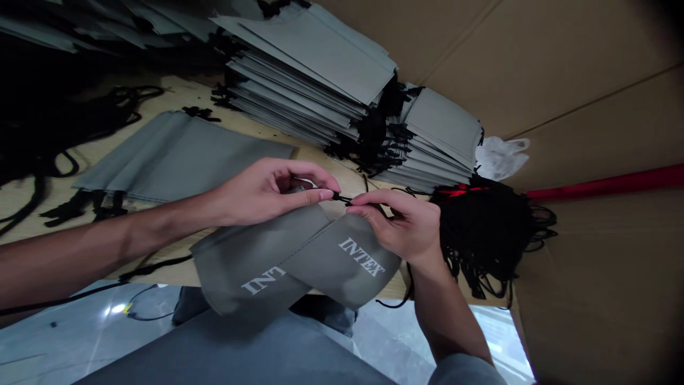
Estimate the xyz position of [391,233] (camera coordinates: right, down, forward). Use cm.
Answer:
(5.6, 5.8, 18.3)

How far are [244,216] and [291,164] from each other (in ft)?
0.25

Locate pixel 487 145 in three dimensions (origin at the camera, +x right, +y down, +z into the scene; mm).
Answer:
(378, -165, 430)

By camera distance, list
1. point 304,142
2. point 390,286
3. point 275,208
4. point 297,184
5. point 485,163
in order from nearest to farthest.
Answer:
point 275,208 < point 297,184 < point 390,286 < point 304,142 < point 485,163

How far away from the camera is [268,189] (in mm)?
158

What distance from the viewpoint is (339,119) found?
23.8 centimetres

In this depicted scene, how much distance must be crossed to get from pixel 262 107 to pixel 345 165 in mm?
182

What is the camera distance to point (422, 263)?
0.628ft

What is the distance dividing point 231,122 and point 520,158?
2.228 ft

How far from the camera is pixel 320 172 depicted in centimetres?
18.4

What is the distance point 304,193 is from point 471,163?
348 millimetres

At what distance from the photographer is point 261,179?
153 millimetres

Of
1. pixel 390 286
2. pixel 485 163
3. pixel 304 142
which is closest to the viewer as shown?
pixel 390 286

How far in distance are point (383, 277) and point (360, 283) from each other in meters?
0.04

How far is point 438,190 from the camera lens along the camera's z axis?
390 mm

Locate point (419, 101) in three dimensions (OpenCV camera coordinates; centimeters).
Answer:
(16.0, -24.7, 33.6)

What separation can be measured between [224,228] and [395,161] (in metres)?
0.30

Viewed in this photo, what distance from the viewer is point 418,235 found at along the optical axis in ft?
0.55

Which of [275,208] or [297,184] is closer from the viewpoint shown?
[275,208]

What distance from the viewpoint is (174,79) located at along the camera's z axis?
287 mm

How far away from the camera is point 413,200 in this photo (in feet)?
0.54
